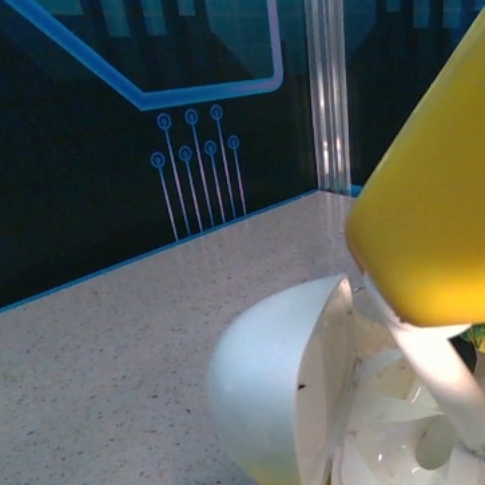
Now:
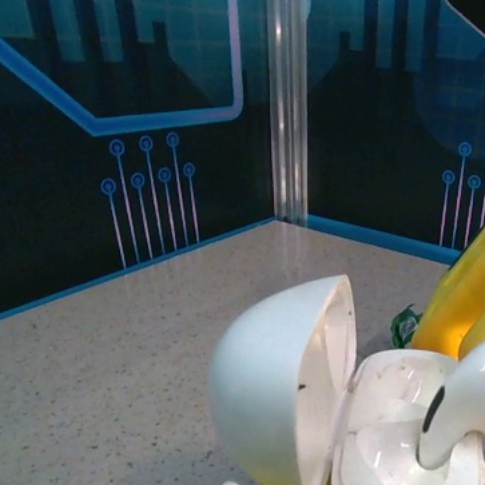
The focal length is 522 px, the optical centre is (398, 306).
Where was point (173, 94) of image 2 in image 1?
[214, 66]
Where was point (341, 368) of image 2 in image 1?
moved
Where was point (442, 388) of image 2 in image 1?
moved
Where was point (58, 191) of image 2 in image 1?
[111, 165]
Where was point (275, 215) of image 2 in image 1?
[319, 186]
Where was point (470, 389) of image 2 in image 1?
moved
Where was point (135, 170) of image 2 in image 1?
[182, 143]
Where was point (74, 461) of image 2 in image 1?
[136, 409]
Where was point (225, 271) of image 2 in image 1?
[272, 239]
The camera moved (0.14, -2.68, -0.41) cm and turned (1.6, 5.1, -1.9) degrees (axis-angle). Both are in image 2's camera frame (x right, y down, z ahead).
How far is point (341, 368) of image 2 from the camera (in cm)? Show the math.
In image 1: it moved, so can't triangulate
Depth ~ 8.5 cm
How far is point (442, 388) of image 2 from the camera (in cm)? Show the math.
In image 1: it moved, so can't triangulate
Depth ~ 6.8 cm
